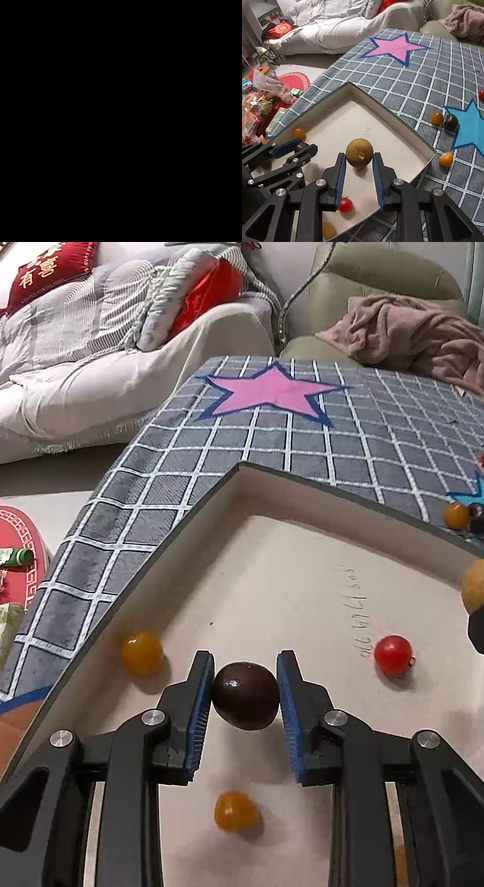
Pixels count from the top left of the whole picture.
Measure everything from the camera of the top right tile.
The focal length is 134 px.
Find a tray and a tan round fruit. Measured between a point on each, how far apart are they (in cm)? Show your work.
Tray: at (389, 113), depth ≈ 19.9 cm
Tan round fruit: at (359, 152), depth ≈ 11.0 cm
Gap across the image ≈ 6.0 cm
Depth gap = 19.9 − 11.0 = 8.9 cm
Distance = √(gap across the image² + depth gap²) = √(6.0² + 8.9²) = 10.7 cm
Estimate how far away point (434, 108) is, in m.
0.216
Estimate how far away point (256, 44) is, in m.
1.877
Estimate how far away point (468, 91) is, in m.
0.215
